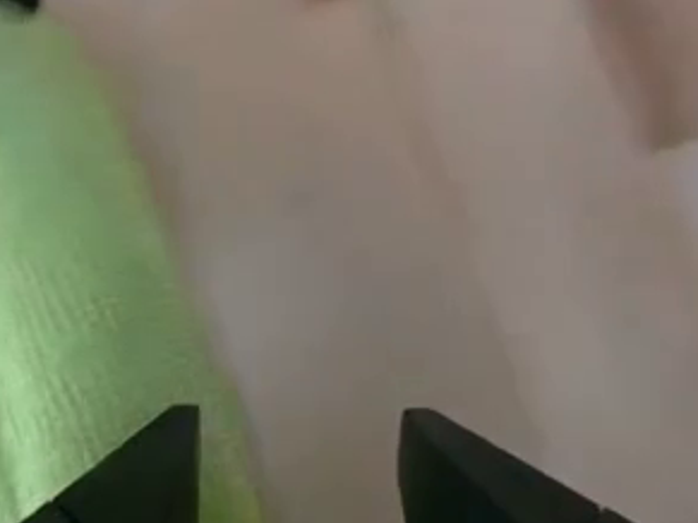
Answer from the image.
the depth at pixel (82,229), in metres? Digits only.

0.137

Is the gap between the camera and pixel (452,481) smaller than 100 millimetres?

yes

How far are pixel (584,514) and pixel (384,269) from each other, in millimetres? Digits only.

82

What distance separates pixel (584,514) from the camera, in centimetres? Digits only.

7.5

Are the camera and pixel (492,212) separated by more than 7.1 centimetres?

yes

